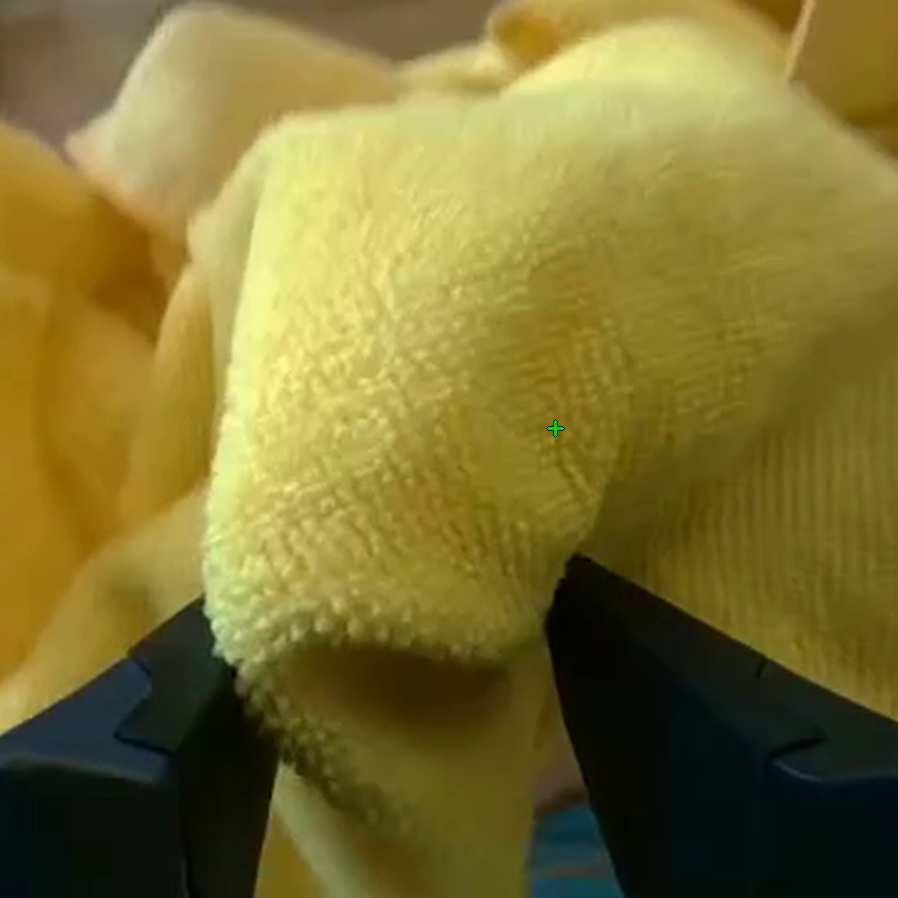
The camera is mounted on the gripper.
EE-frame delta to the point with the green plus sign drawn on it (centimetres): right 1, then up 3, then back 2
